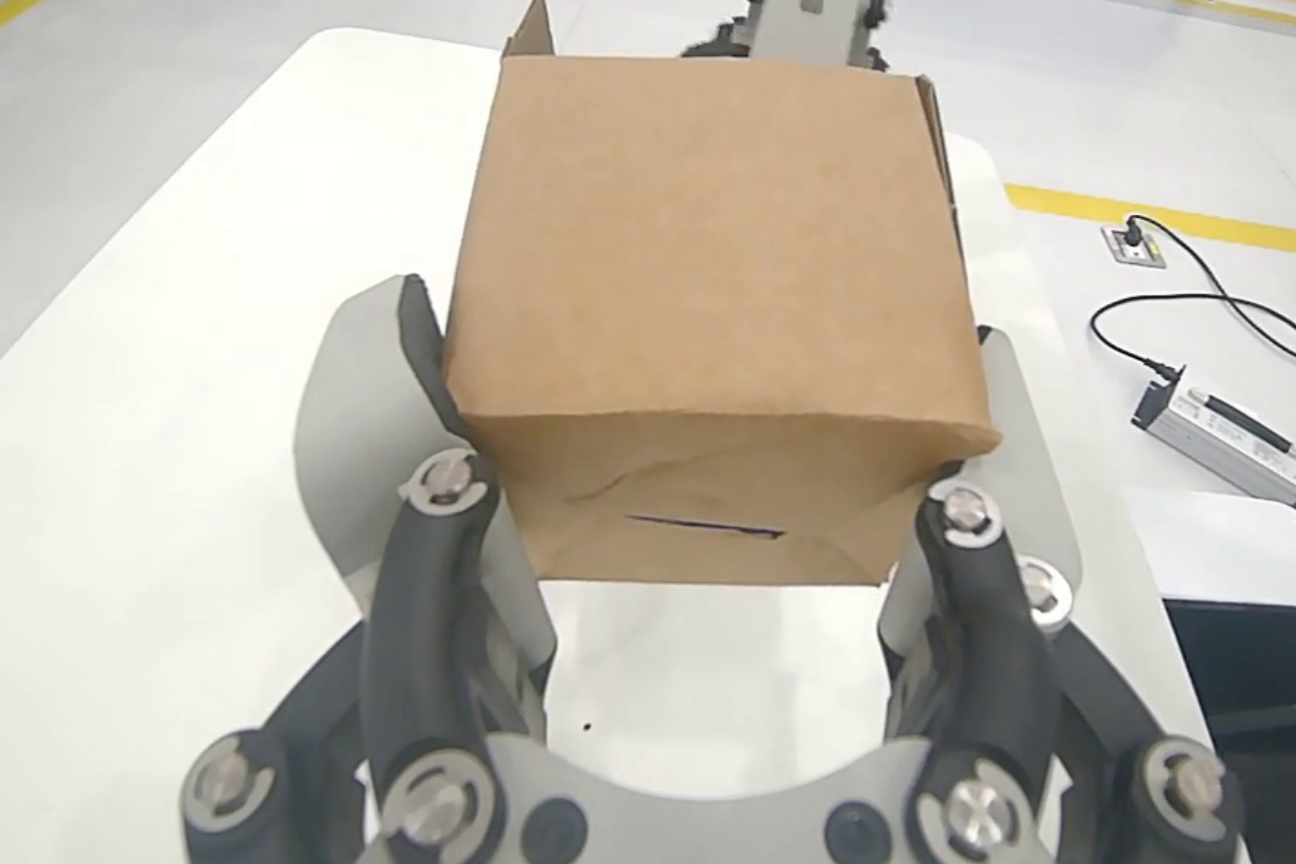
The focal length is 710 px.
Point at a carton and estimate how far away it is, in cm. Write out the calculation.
Position in the image: (708, 248)
Edge pixels: (450, 316), (973, 327)
Size in the image = sqrt((973 - 450)**2 + (327 - 316)**2) = 523 px
True size ~ 7.7 cm
Depth = focal length * true size / size in the image = 710 * 7.7 / 523 = 10.5 cm
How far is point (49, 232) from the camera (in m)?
1.220
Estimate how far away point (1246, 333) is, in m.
1.426
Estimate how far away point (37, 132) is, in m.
1.404
